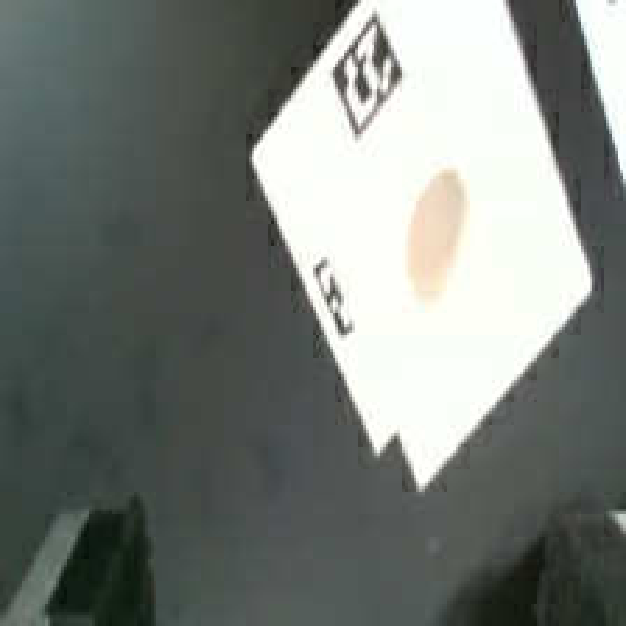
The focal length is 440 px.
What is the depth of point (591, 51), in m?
0.17
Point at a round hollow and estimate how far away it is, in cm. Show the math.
Pixel: (434, 233)
Endpoints: (409, 227), (457, 241)
Span in the image = sqrt((457 - 409)^2 + (241 - 227)^2) = 50 px
Real span ≈ 2.1 cm
Distance = focal length * real span / span in the image = 440 * 2.1 / 50 = 18.5 cm
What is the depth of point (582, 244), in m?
0.19
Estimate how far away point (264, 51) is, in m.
0.17
